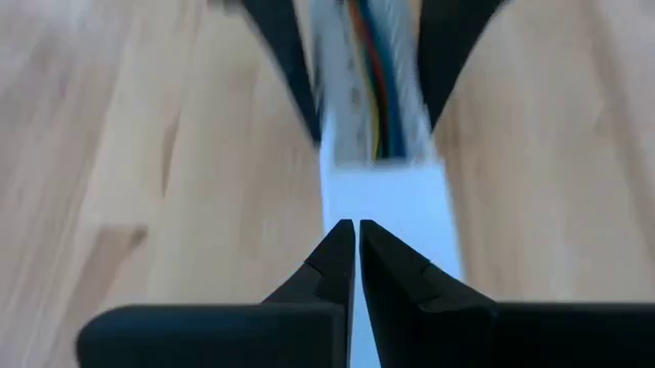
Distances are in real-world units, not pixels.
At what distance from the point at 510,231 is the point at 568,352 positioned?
0.16m

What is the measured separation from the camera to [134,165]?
0.19m

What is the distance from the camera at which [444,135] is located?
0.20 metres

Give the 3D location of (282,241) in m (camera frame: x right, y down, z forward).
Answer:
(-0.023, 0.030, 0.178)

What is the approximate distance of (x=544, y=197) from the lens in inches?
7.45

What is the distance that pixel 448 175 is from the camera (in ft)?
0.63

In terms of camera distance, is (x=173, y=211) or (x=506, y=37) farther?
(x=506, y=37)

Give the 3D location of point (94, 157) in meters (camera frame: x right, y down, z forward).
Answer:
(-0.133, -0.015, 0.190)

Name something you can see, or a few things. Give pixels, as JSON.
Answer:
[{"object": "flat white cover", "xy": [385, 221]}]

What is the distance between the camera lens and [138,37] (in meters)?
0.22

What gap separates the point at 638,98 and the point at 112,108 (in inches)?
12.95

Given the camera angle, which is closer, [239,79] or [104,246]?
[104,246]

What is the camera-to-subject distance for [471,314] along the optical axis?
0.136 feet

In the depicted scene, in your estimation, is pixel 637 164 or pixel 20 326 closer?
pixel 20 326

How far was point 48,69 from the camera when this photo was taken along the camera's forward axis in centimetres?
20.9

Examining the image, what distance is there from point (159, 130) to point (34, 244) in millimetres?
87

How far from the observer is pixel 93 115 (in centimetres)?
19.9

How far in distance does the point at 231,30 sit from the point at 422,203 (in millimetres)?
174
